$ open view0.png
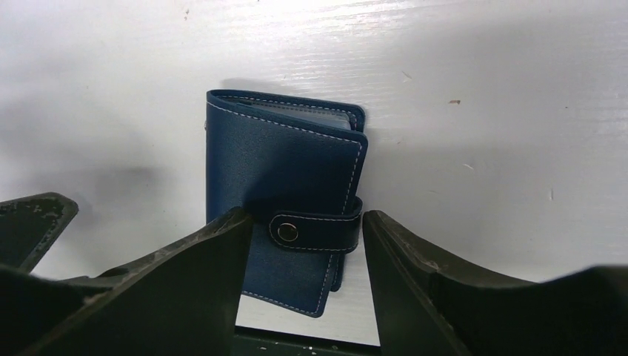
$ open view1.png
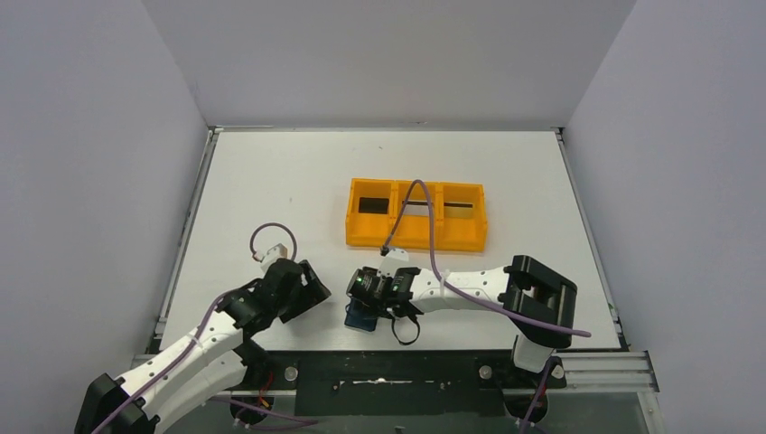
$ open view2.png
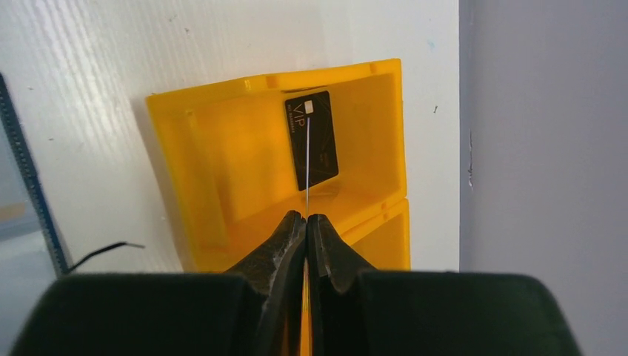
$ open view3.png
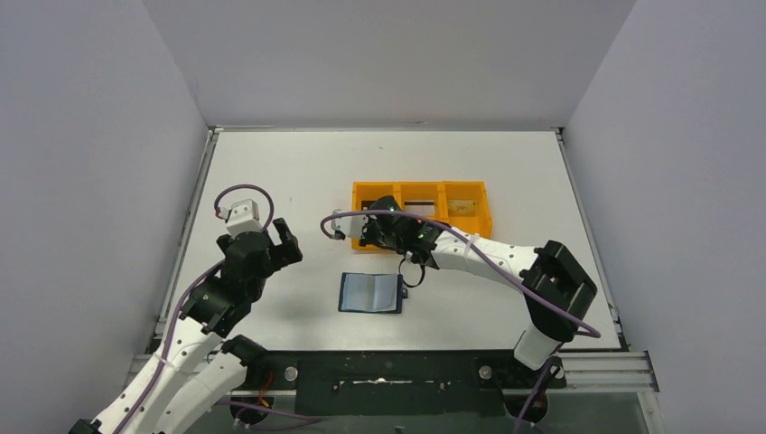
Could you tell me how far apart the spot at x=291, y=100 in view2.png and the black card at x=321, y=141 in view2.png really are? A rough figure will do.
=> 5 centimetres
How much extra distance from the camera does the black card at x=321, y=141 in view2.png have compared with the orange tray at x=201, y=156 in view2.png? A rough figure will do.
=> 11 centimetres
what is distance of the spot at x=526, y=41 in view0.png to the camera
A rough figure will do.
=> 12 centimetres
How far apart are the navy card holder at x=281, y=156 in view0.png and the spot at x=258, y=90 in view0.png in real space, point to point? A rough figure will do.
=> 4 centimetres
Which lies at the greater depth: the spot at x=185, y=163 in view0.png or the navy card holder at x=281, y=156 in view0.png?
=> the spot at x=185, y=163 in view0.png
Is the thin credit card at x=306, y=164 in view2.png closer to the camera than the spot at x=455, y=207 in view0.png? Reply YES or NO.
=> NO
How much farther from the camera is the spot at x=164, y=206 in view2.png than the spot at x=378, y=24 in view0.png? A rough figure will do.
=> 10 centimetres
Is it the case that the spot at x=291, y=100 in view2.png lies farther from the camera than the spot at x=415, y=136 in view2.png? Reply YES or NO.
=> NO
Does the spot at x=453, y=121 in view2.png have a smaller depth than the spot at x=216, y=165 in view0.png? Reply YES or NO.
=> NO
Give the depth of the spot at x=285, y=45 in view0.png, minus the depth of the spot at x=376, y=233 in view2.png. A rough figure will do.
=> -16 centimetres
